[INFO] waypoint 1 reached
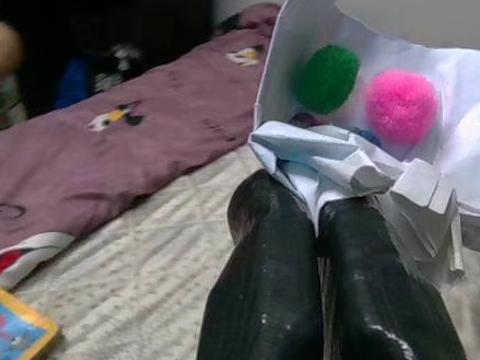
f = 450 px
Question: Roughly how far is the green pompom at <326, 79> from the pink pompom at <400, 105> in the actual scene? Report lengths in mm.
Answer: 22 millimeters

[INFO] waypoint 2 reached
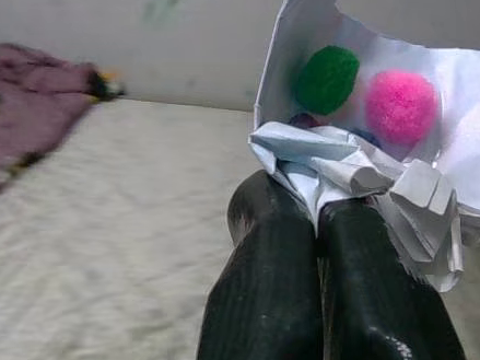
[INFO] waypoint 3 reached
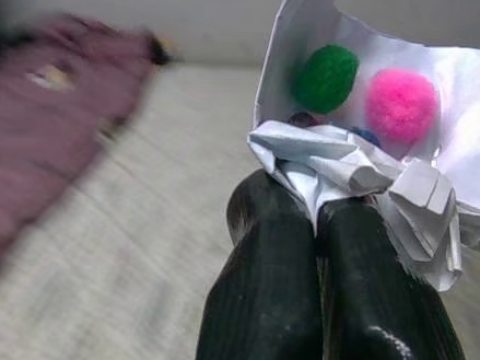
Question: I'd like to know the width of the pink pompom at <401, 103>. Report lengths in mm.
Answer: 22 millimeters

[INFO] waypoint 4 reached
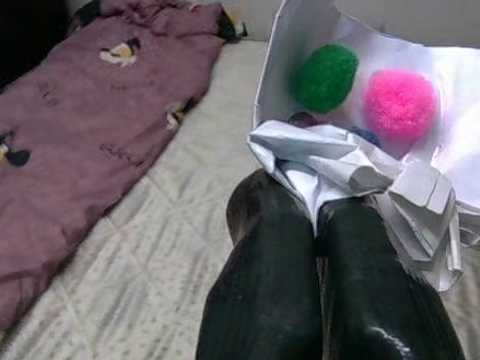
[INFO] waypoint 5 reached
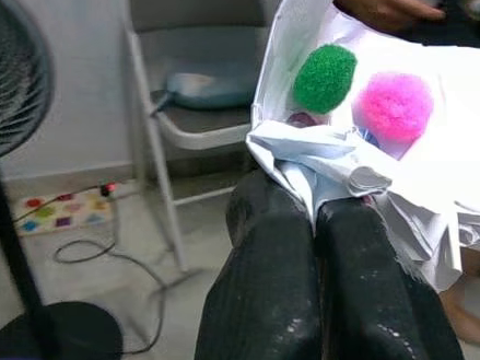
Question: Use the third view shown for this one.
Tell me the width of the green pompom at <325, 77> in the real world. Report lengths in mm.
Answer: 16 millimeters

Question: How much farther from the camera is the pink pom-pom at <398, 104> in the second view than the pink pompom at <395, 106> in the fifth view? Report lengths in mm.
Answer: 24 millimeters

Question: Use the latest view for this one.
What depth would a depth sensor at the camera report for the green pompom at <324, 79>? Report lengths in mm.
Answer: 106 millimeters

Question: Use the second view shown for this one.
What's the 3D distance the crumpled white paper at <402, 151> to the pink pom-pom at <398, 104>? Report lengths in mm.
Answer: 14 millimeters

